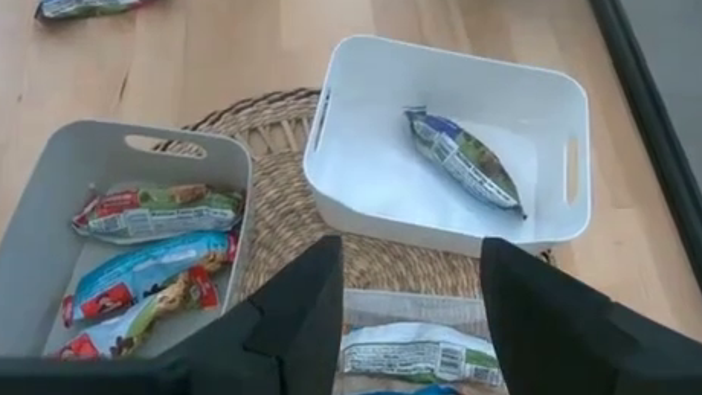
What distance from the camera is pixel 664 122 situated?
0.463 m

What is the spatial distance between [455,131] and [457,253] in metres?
0.103

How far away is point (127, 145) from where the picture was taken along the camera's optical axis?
359 millimetres

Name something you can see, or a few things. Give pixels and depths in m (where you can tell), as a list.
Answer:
- green-and-silver granola bar (464, 159): 0.409 m
- white tray (547, 228)

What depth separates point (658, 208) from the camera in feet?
1.438

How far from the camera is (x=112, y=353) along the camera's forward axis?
1.063 feet

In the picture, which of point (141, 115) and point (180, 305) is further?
point (141, 115)

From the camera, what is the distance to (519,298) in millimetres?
85

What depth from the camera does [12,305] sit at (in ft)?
1.032

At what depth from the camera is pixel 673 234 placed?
0.429 metres

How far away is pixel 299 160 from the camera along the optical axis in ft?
1.412

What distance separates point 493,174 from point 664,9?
2.016 metres

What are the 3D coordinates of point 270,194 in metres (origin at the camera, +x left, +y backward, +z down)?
(0.067, -0.415, -0.003)

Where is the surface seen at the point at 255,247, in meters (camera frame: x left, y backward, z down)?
(0.075, -0.394, 0.040)

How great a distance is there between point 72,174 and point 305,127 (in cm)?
18.8

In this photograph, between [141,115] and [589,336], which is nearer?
[589,336]

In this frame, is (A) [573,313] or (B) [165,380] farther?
(A) [573,313]

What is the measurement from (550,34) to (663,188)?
7.72 inches
